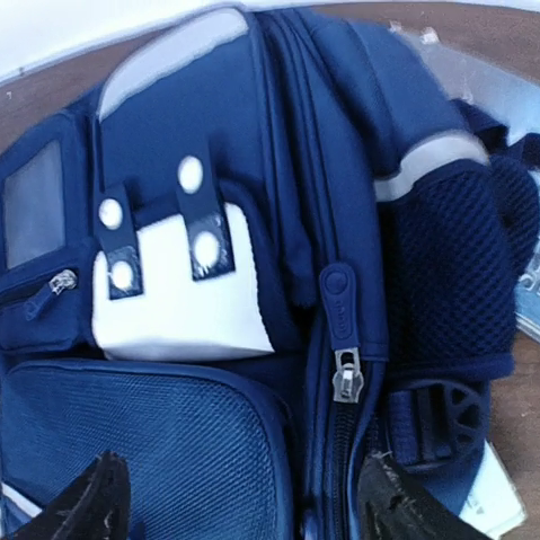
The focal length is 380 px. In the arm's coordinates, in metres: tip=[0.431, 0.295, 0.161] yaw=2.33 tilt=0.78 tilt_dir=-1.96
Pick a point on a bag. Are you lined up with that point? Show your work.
Bag: at (198, 307)
Going straight down, the gripper lands at: (281, 448)
Error right in the image: about -0.038 m
Error up in the image: about 0.057 m
Image right, in the arm's axes = (cos(yaw), sin(yaw)) = (cos(2.33), sin(2.33)) = (-0.688, 0.725)
Image up, in the arm's axes = (-sin(yaw), cos(yaw)) = (-0.725, -0.688)
Move = error right * image right + error up * image up = -0.038 * (-0.688, 0.725) + 0.057 * (-0.725, -0.688) = (-0.015, -0.067) m
New position = tip + move = (0.431, 0.295) + (-0.015, -0.067) = (0.416, 0.228) m
Length of the move = sqrt((-0.015)^2 + (-0.067)^2) = 0.069 m
Lined up (within 0.02 m)? 0.069 >= 0.02, so no
